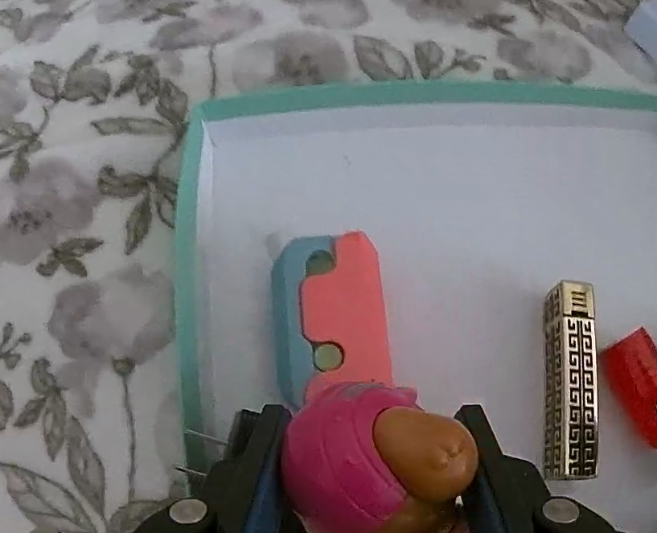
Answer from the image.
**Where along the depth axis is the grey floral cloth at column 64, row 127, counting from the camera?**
251 millimeters.

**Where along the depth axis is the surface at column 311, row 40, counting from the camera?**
263 millimeters.

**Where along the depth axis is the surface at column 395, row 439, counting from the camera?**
87 millimeters.

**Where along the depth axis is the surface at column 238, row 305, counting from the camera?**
202 millimeters.

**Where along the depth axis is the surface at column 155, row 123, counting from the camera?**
246 millimeters.

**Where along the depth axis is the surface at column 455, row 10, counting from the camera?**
287 millimeters.

